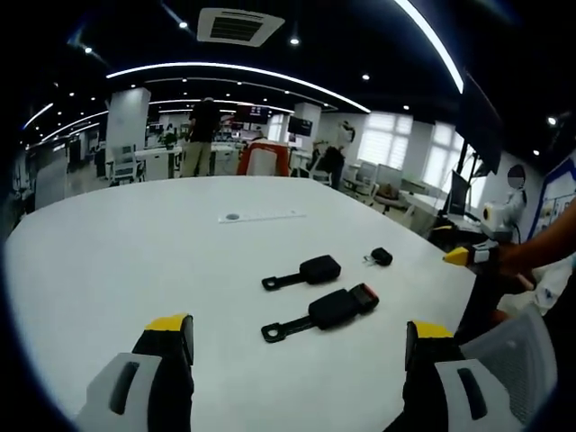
Operator: Say which is more distant from the camera: the point at x=271, y=264 or the point at x=347, y=378.
Robot: the point at x=271, y=264
Operator: How far back from the lens is the point at x=203, y=260?
Robot: 35.7 centimetres
Operator: Distance of the point at x=249, y=258 from the lens?
Robot: 39.9 centimetres
Operator: Find the real distance, not the image one, between the point at x=448, y=256 and the point at x=347, y=378.
Robot: 26.0 centimetres
Operator: What is the true 3D distance from the point at x=203, y=260 to the point at x=249, y=258?
Robot: 9.9 centimetres
Operator: what is distance of the point at x=278, y=294 to the camera
Robot: 32.2 centimetres
